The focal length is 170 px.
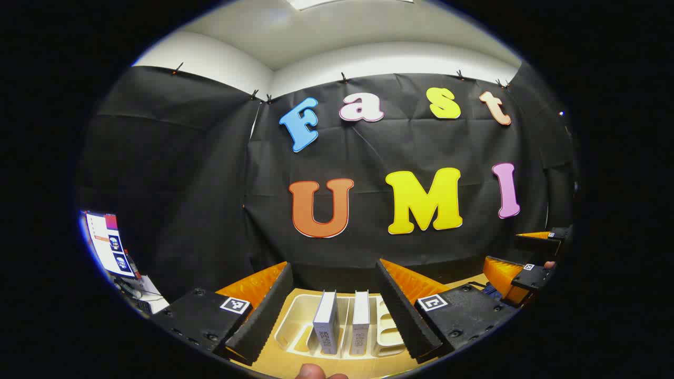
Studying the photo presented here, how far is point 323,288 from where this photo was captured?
2.200 ft

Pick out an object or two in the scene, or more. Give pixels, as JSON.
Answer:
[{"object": "white slotted rack", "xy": [295, 326]}]

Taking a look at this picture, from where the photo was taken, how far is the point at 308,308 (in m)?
0.381

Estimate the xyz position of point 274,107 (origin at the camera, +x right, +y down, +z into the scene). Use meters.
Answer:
(-0.357, -0.548, 0.805)

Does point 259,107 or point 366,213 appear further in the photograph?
point 259,107

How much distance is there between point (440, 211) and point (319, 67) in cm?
126.4

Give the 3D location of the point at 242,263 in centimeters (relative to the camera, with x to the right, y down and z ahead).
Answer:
(-46.5, 40.7, 66.5)

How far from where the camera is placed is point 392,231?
640 mm

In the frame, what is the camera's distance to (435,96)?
65.1 cm

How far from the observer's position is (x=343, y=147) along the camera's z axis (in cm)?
71.0

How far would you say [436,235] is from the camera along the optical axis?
59.2 centimetres

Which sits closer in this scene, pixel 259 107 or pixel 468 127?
pixel 468 127

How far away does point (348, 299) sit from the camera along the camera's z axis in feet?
1.215

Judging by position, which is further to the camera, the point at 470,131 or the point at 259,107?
the point at 259,107

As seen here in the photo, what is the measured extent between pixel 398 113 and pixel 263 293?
860 millimetres

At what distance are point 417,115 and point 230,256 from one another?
1.179m

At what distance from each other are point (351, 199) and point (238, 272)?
0.688 metres

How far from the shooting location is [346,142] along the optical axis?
2.327 feet
